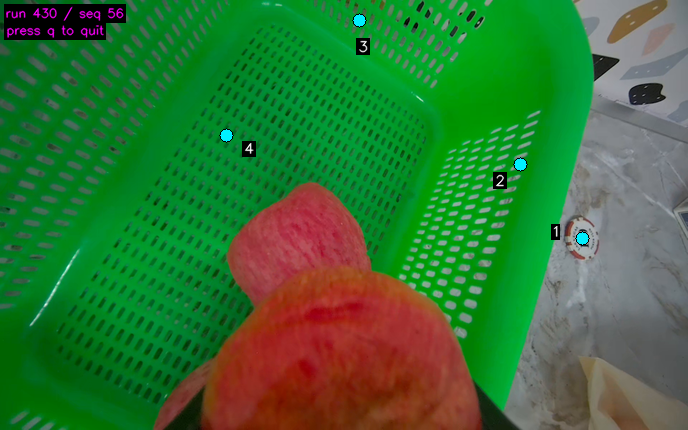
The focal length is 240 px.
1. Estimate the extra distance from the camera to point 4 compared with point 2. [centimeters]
4.1 cm
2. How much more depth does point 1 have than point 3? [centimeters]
6.6 cm
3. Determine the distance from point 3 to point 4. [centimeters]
13.0 cm
